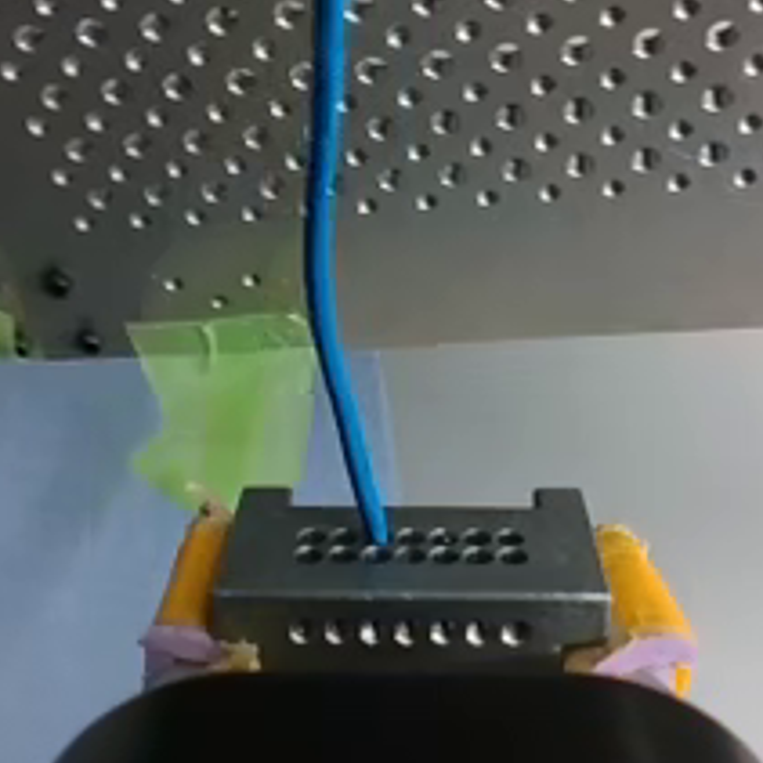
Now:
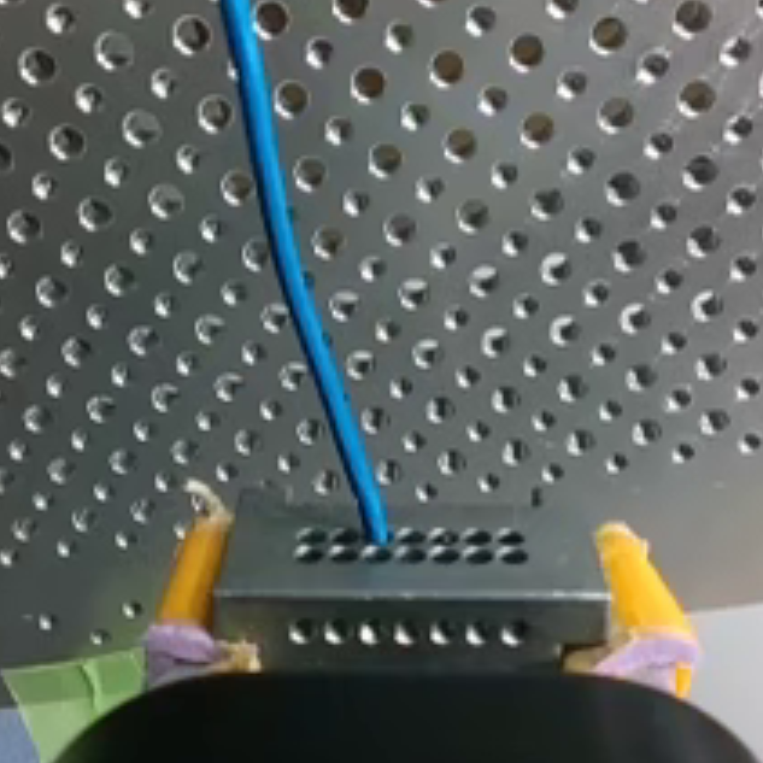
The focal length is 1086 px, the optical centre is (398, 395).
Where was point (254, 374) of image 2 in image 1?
[395, 57]
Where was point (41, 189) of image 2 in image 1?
out of view
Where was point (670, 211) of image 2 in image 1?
out of view
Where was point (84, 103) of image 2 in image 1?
out of view
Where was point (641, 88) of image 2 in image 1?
out of view
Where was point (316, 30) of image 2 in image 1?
out of view
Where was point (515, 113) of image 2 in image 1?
out of view
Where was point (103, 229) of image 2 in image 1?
out of view
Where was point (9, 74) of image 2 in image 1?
out of view
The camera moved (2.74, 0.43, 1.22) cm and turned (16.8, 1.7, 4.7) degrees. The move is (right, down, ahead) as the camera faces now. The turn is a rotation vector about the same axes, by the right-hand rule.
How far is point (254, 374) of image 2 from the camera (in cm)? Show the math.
Same point in image 1: (395, 57)
Lens distortion: small
Without the rotation = (395, 57) rotated by (-16.8, -1.7, -4.7) degrees = (350, 388)
Shift in x = 350 - 254 = 96 px
Pixels from centre = 350 - 398 = -48 px
Depth = (focal length · move right - pixels from centre · move ahead) / shift = (1086 · 2.74 - (-48) · 1.22) / 96 = (2975.64 - (-58.56)) / 96 = 3034.2 / 96 = 31.6 cm
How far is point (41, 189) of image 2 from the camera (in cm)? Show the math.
Same point in image 1: out of view, so can't triangulate
Depth ≈ 29.1 cm
